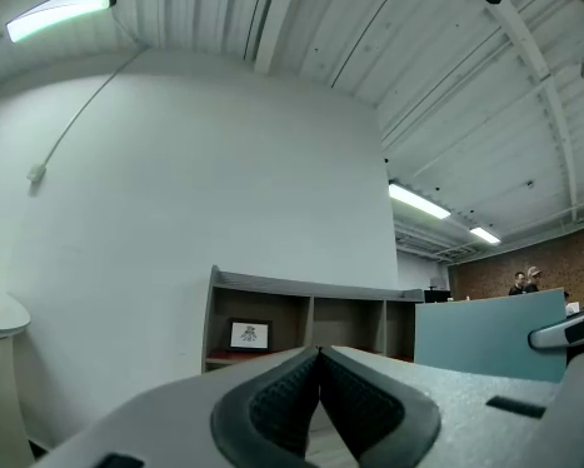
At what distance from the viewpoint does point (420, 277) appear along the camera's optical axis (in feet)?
13.07

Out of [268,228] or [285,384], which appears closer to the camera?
[285,384]

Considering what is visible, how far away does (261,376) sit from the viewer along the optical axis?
67 millimetres

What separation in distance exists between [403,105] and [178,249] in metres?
1.93

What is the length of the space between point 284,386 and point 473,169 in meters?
2.94

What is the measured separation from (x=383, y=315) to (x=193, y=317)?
0.69 m

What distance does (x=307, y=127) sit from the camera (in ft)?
3.42

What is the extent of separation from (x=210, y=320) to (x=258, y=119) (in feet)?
3.20

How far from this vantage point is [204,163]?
30.62 inches

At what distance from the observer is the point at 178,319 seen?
1.817 ft

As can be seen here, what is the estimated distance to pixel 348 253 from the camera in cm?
82.7

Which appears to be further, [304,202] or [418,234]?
[418,234]

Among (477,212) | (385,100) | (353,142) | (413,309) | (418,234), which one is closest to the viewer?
(413,309)

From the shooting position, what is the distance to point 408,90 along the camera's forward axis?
3.940 ft

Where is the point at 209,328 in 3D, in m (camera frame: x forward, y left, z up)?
(0.473, 0.237, -0.258)

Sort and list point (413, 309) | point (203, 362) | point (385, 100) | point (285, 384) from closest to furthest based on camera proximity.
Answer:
point (285, 384) → point (203, 362) → point (413, 309) → point (385, 100)

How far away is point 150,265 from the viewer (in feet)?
1.92

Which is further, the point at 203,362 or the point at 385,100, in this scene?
the point at 385,100

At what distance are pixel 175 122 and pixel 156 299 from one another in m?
0.81

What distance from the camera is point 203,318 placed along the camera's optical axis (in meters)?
0.58

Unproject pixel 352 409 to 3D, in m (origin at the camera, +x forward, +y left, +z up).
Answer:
(0.064, -0.027, -0.083)

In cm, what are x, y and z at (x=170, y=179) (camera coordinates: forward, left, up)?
(71.1, 49.4, 22.9)

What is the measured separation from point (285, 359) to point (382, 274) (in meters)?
0.89
